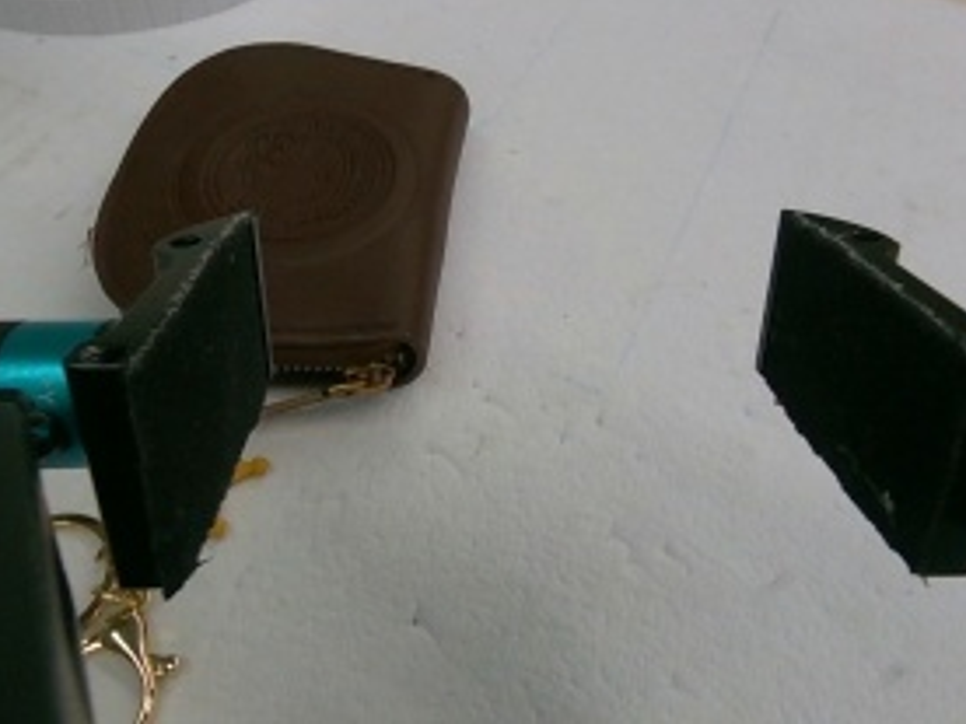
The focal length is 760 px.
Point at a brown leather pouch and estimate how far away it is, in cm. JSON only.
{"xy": [299, 134], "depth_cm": 20.1}
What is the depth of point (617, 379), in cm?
19.0
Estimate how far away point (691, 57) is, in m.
0.276
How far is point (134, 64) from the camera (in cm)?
26.3
